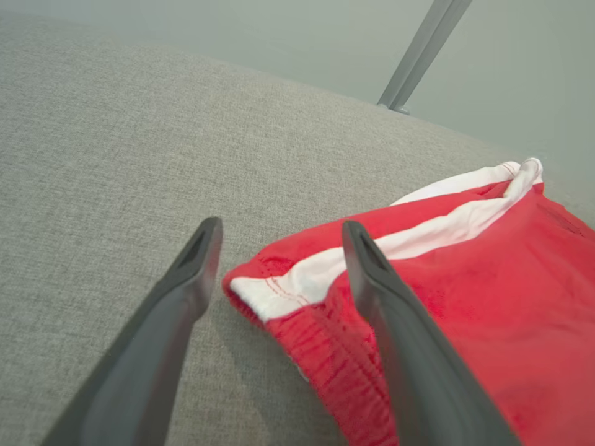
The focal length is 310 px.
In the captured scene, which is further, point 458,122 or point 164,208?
point 458,122

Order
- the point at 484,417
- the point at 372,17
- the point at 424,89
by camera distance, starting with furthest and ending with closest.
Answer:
the point at 424,89
the point at 372,17
the point at 484,417

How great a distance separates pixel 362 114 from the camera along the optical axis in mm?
305

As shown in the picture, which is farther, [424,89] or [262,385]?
[424,89]

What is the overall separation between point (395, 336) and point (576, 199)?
382mm

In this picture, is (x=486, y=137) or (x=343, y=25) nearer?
(x=343, y=25)

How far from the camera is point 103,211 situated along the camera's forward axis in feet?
0.457

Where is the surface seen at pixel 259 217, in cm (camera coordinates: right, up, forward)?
(-2.1, 0.3, 16.8)

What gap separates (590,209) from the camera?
32.9 cm

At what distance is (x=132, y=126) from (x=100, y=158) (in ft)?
0.116

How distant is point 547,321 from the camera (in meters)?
0.188

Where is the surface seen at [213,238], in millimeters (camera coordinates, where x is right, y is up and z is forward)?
(-26, -5, 93)

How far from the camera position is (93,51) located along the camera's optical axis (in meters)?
0.226

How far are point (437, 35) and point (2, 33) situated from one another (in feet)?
2.063

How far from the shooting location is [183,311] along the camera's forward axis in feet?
0.235

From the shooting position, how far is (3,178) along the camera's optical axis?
5.22 inches

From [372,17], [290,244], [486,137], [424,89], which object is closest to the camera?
[290,244]

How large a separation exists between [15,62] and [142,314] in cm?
24.7

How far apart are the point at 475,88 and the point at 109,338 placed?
29.57 inches

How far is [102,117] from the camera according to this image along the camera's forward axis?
6.99 inches

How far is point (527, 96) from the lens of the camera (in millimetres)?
647

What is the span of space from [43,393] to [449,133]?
0.403 m

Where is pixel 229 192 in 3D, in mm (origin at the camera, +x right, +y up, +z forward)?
(-40, 18, 172)
